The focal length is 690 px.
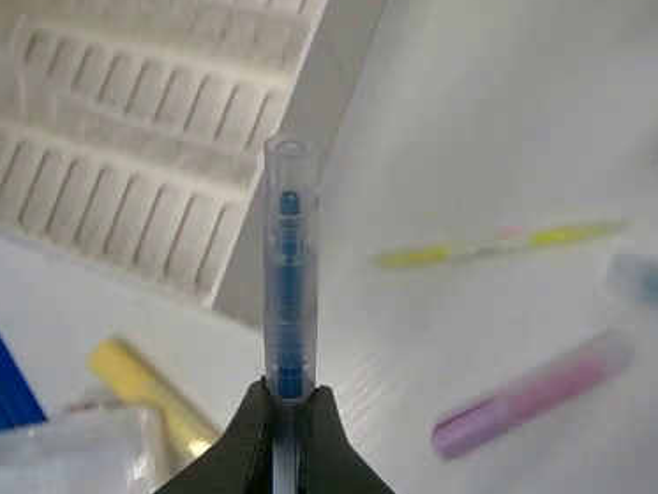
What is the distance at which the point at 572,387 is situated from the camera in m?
0.378

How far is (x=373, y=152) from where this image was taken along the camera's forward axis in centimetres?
44.4

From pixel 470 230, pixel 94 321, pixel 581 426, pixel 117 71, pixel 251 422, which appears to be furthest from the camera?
pixel 117 71

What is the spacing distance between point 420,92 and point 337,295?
139mm

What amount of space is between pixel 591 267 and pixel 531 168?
0.069 meters

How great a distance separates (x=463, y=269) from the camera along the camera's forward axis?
41.4 cm

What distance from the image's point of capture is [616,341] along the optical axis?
385 millimetres

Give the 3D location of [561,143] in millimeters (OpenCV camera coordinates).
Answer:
(139, -61, 422)

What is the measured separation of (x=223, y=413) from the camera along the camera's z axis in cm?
41.9

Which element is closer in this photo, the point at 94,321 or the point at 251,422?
the point at 251,422

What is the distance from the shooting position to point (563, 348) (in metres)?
0.390

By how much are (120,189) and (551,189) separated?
0.903ft

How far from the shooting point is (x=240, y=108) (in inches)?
18.26

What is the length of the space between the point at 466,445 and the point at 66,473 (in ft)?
0.795

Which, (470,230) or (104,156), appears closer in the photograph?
(470,230)

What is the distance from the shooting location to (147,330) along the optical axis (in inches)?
17.42

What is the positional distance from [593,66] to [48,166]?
0.362 meters

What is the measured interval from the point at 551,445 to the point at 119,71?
0.373m

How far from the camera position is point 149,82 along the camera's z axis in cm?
48.2

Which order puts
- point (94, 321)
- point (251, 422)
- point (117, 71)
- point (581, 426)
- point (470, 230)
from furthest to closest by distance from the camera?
1. point (117, 71)
2. point (94, 321)
3. point (470, 230)
4. point (581, 426)
5. point (251, 422)

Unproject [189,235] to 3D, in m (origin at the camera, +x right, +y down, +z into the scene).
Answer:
(-0.091, -0.007, 0.450)

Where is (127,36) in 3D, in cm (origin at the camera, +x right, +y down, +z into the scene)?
(-13.9, -14.4, 48.8)

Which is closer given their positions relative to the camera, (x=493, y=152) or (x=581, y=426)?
(x=581, y=426)
